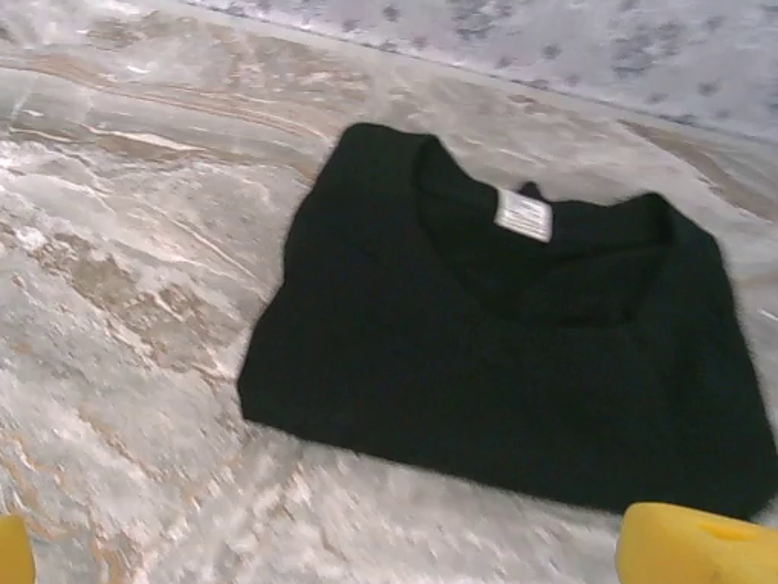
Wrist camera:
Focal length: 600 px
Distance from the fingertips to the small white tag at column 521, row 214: 261 millimeters.
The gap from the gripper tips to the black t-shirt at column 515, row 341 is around 214 millimeters.
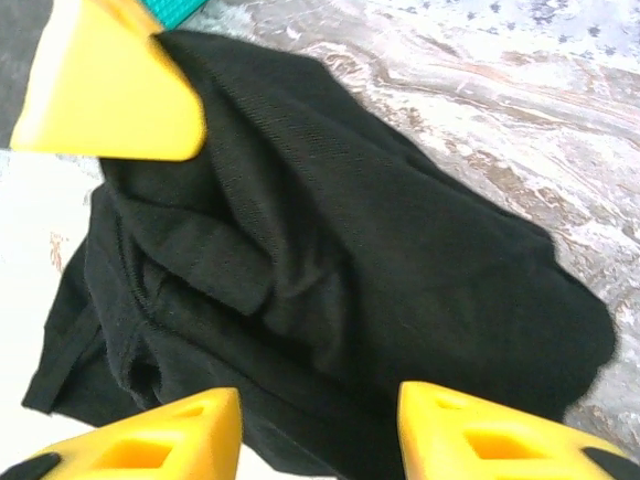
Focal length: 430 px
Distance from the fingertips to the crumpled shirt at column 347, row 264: 41 millimeters.
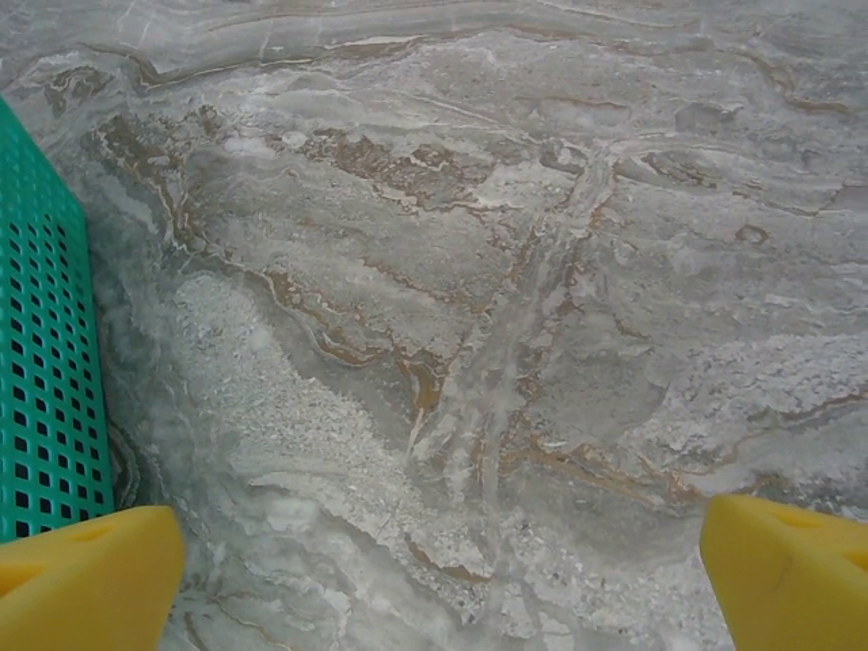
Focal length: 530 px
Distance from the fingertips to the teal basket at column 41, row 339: 227 millimeters.
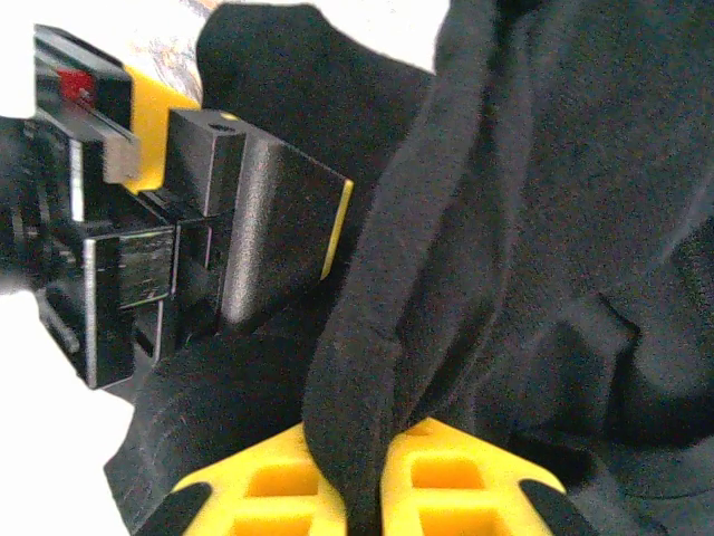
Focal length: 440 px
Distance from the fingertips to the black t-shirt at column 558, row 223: 60 millimeters.
